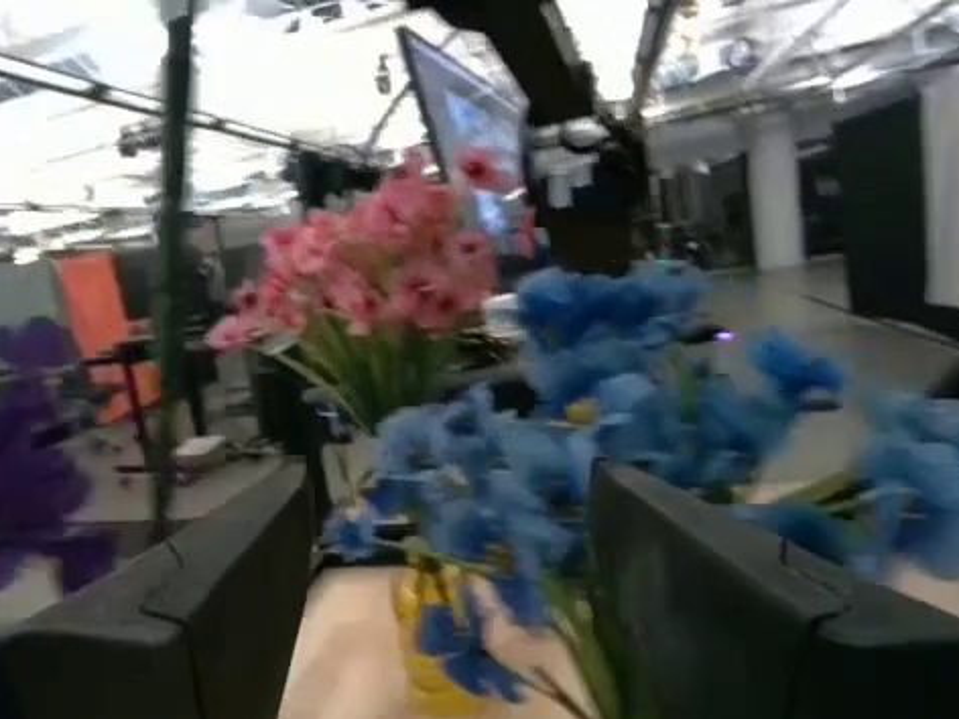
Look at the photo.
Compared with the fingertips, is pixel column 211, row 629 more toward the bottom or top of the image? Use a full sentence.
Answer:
Pixel column 211, row 629 is nearer the bottom of the image than the fingertips.
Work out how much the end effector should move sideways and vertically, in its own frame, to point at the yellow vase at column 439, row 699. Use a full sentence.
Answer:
The sideways and vertical offset from the gripper's axis to the yellow vase at column 439, row 699 is 0.023 m right and 0.345 m down.
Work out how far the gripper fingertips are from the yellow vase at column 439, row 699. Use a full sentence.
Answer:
From the fingertips, the distance to the yellow vase at column 439, row 699 comes to 0.447 m.
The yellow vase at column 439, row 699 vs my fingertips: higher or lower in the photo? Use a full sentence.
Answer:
The yellow vase at column 439, row 699 is lower in the photo.
